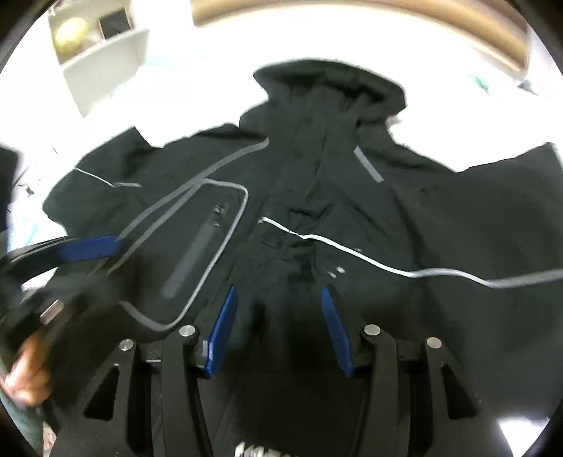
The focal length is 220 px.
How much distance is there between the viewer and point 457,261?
173mm

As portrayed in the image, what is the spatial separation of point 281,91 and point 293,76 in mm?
46

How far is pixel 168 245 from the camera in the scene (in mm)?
219

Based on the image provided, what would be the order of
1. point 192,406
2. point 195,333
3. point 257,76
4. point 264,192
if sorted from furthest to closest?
point 257,76 > point 264,192 > point 195,333 > point 192,406

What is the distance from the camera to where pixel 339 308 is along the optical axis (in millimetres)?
95

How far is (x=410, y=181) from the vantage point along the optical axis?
0.797 feet

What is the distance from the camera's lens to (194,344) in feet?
0.237

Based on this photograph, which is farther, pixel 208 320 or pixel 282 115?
pixel 282 115

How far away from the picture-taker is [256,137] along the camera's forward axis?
1.002ft

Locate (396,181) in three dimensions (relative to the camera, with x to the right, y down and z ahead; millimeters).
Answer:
(153, -72, 242)

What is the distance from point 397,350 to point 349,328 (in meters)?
0.023

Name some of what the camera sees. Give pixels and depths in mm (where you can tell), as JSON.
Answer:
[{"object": "white shelf", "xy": [102, 52]}, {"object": "grey-outlined chest pocket", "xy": [197, 253], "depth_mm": 213}]

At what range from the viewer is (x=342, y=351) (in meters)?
0.076

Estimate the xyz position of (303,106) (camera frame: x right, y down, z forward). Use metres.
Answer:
(0.043, -0.221, 0.313)

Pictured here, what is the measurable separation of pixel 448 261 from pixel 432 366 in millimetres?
180

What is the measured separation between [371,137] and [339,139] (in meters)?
0.054

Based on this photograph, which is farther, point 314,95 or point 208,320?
point 314,95

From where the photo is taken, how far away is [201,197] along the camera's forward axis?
257 millimetres
